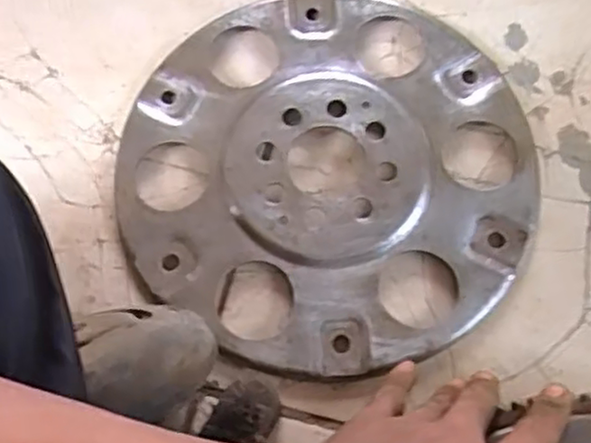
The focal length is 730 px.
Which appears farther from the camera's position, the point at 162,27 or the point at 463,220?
the point at 162,27

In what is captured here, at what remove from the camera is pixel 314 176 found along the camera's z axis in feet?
1.553

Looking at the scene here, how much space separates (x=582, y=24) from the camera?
0.497 meters

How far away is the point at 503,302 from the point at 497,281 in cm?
1.4

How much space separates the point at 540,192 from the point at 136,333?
0.262 meters

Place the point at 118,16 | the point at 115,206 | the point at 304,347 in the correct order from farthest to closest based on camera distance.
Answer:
1. the point at 118,16
2. the point at 115,206
3. the point at 304,347

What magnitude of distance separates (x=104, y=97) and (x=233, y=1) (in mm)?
115

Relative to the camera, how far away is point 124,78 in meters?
0.500

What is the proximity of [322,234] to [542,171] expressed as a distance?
146mm

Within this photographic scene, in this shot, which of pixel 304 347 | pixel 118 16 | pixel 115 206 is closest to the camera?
pixel 304 347

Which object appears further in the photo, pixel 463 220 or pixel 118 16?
pixel 118 16

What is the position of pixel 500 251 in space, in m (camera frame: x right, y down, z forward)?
(0.124, 0.018, 0.440)

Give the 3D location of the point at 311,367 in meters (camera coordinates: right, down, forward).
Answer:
(0.009, 0.085, 0.421)

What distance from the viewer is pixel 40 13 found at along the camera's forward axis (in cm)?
52.4

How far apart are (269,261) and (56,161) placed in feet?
0.532

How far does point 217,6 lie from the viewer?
1.699 feet

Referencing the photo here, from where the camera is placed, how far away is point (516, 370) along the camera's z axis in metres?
0.425

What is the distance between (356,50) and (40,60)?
21.9 cm

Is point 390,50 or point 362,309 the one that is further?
point 390,50

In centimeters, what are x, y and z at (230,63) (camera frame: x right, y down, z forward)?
(-4.4, -10.7, 49.9)

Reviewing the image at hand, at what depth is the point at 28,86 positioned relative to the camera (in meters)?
0.506

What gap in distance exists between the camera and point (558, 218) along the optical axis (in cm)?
45.3

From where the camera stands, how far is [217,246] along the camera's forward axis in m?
0.448
